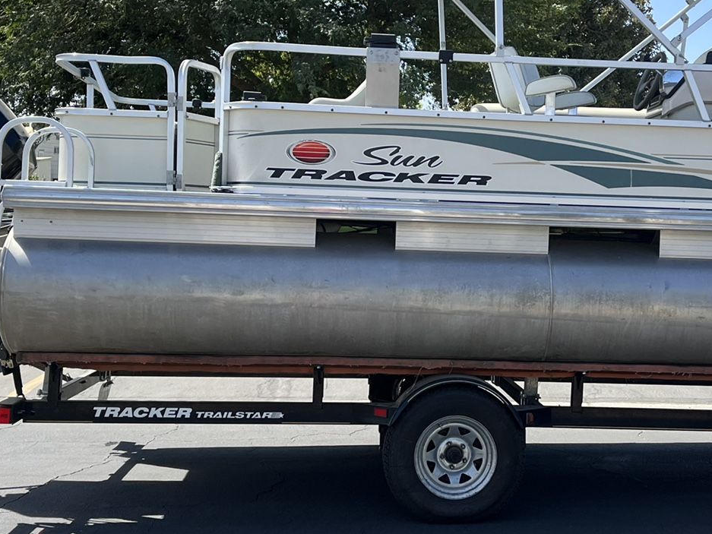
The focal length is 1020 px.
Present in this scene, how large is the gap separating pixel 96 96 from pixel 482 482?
34.1 feet

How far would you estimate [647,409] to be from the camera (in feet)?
18.5

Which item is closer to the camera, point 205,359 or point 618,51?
point 205,359

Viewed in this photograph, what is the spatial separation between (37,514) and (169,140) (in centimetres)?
226

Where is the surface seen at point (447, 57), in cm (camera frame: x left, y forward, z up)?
(-50, 560, 115)

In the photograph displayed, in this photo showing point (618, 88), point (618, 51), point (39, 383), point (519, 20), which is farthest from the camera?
point (618, 51)

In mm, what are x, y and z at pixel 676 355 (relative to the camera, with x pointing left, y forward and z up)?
(-1741, 5452, -484)

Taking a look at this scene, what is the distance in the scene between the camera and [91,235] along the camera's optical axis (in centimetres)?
548

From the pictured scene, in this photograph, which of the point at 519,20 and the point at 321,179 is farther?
the point at 519,20

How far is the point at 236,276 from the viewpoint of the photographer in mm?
5378

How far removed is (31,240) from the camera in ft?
17.9

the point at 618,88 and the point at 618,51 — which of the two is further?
the point at 618,51

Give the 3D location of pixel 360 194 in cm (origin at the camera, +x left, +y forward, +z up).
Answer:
(-3, 553, 39)

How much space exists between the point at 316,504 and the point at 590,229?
228 centimetres

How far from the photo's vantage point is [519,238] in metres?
5.48

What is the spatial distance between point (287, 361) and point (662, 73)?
284cm

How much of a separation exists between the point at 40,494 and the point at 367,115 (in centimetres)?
305

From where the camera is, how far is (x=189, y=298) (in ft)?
17.6

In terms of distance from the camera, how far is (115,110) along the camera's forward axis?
6062 millimetres

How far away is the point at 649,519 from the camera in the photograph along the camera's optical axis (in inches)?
226

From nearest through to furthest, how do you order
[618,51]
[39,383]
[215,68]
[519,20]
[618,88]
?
1. [215,68]
2. [39,383]
3. [519,20]
4. [618,88]
5. [618,51]

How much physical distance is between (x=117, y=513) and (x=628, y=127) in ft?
11.9

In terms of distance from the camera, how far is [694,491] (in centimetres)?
632
